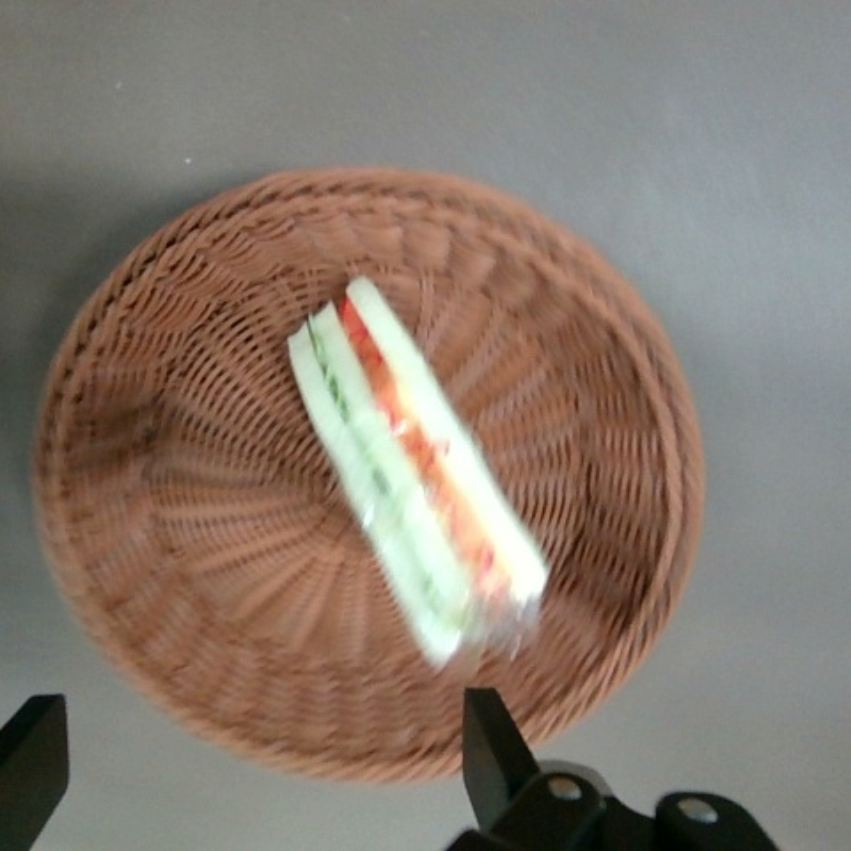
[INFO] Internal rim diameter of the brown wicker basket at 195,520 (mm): 272 mm
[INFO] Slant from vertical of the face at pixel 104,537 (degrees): 33°
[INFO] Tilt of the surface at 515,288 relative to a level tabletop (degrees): 64°
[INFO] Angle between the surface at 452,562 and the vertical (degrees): 54°
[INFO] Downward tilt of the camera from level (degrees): 72°
